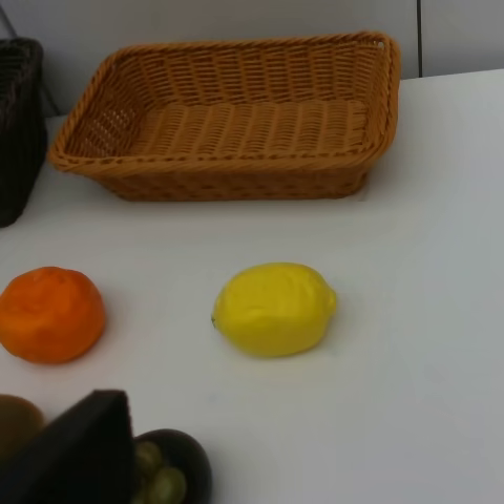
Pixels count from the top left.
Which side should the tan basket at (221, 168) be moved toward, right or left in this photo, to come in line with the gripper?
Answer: right
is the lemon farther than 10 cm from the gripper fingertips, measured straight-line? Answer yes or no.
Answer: yes
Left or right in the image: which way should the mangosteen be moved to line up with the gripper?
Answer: right
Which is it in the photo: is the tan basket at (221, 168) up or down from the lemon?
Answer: up
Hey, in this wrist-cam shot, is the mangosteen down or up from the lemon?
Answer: down
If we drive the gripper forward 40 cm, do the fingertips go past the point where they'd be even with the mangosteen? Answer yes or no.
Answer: yes
